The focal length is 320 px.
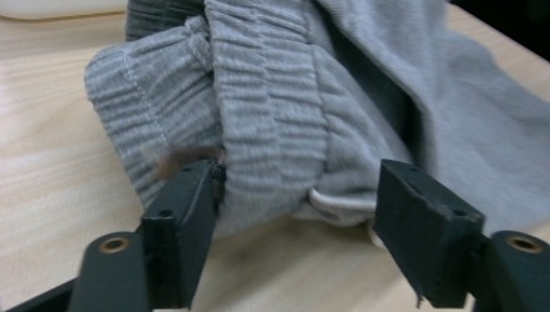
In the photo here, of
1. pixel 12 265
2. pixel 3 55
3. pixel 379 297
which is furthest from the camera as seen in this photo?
pixel 3 55

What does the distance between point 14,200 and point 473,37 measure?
460mm

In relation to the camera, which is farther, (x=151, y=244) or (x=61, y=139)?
(x=61, y=139)

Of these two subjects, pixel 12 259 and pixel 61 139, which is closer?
pixel 12 259

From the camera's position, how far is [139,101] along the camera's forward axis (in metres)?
0.113

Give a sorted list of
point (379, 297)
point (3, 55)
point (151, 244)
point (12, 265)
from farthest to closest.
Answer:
point (3, 55) > point (379, 297) > point (12, 265) > point (151, 244)

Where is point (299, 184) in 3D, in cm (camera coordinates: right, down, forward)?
(1.0, 1.1, 12.8)

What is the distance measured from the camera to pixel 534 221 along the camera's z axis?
20.5cm

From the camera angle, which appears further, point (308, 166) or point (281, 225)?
point (281, 225)

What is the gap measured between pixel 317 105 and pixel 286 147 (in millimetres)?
18

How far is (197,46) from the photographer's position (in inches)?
4.77

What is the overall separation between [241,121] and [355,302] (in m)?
0.101

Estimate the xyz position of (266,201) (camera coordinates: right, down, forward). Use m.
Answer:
(-0.003, 0.017, 0.119)

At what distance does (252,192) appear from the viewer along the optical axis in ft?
0.323

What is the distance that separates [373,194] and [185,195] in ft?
0.231

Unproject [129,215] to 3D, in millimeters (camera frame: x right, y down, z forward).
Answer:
(-66, 27, 144)

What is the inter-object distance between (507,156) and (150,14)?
10.41 inches

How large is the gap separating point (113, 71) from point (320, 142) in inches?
3.03

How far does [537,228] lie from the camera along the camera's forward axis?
205mm

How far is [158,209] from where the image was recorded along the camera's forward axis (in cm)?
7.2

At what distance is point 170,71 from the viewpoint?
120mm

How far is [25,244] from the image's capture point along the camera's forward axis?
0.126 metres

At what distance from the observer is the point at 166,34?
0.382 ft
